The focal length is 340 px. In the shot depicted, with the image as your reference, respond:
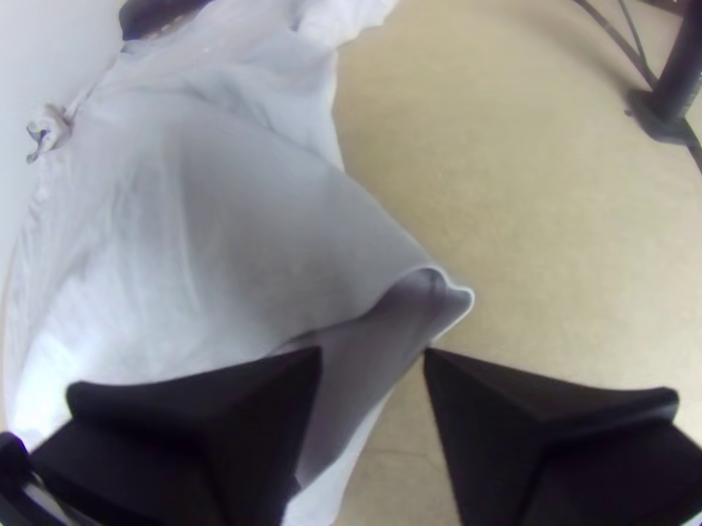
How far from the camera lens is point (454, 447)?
0.258ft

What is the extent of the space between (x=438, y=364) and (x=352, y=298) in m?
0.056

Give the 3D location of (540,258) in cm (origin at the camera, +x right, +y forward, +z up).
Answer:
(8.4, 13.3, 0.2)

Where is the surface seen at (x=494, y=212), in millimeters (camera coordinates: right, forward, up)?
(67, 146, 24)

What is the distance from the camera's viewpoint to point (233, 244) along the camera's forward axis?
164 mm

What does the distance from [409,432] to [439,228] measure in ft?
0.298

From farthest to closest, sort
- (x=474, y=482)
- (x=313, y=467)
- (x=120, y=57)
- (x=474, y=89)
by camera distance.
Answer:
(x=120, y=57), (x=474, y=89), (x=313, y=467), (x=474, y=482)

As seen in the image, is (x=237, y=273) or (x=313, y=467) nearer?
(x=313, y=467)

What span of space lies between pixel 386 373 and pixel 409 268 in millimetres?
45

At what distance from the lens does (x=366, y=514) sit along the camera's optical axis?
112 mm

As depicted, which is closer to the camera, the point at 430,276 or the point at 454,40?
the point at 430,276

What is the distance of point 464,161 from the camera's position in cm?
16.1

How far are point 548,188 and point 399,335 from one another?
10.4 cm

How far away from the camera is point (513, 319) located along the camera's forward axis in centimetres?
12.7

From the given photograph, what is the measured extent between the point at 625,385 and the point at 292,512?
15.4cm

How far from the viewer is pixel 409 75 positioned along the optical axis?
196 mm

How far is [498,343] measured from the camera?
0.125m

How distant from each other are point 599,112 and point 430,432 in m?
0.208

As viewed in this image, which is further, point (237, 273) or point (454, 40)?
point (454, 40)

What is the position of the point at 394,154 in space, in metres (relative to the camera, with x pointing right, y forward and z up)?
(0.023, 0.173, 0.058)

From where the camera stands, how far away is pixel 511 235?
140 millimetres

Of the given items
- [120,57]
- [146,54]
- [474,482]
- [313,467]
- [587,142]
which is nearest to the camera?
[474,482]

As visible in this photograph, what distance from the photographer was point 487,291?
134 mm
